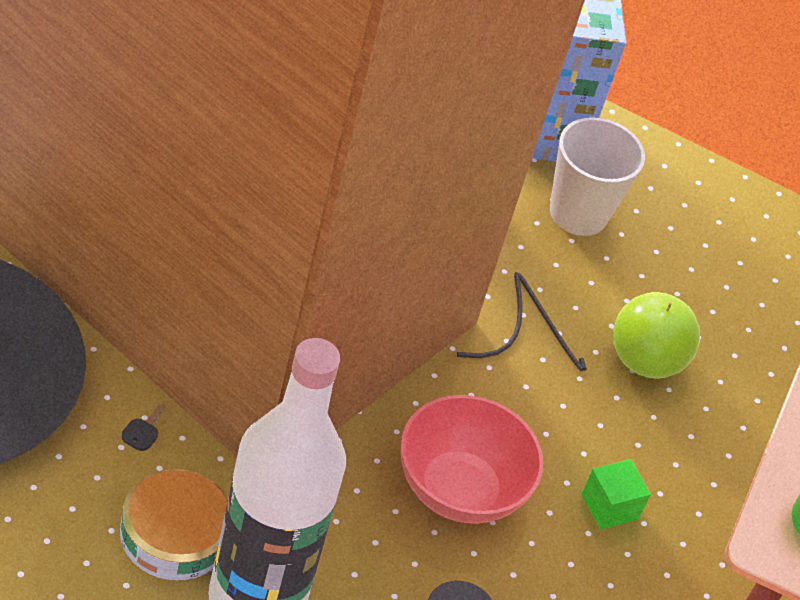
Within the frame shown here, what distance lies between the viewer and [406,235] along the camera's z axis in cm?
158.2

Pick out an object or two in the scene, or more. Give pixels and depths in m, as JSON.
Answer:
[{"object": "cube", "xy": [616, 494], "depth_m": 1.705}, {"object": "bottle", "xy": [283, 489], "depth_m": 1.457}]

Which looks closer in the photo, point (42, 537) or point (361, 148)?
point (361, 148)

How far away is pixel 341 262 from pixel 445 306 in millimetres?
247

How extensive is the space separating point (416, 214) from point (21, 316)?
375 millimetres

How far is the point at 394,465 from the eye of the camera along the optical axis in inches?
68.02

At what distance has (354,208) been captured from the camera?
1474 millimetres

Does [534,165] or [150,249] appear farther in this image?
[534,165]

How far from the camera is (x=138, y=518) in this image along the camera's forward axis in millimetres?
1608

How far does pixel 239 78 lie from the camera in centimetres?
144.1

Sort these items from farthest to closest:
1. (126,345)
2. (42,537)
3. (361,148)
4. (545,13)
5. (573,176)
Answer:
(573,176) → (126,345) → (42,537) → (545,13) → (361,148)

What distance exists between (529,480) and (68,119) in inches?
18.33

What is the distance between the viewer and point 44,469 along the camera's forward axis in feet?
5.46

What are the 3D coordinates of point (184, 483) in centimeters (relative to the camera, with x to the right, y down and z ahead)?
(-16.7, 14.2, 163.6)

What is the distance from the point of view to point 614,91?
10.258 feet

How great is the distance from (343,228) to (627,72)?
174.4cm

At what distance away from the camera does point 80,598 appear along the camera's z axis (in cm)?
159.5

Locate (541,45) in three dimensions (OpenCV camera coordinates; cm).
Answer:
(10.3, -18.6, 154.5)
